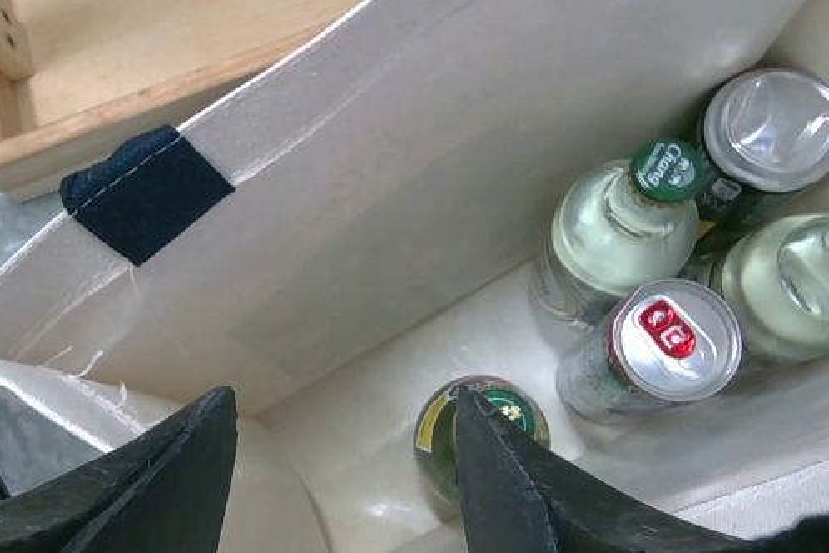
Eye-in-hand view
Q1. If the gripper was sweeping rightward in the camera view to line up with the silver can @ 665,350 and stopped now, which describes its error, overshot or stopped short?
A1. Stopped short.

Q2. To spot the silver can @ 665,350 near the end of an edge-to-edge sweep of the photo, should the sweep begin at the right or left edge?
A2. Left.

